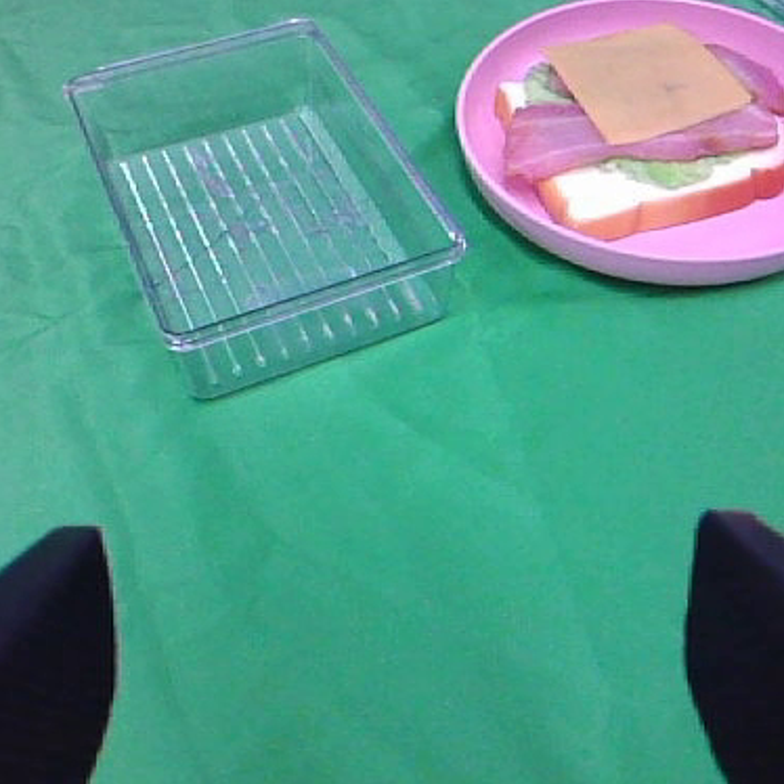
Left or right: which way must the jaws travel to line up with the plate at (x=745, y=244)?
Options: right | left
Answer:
right
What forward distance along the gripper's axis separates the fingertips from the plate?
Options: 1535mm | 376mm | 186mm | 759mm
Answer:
376mm
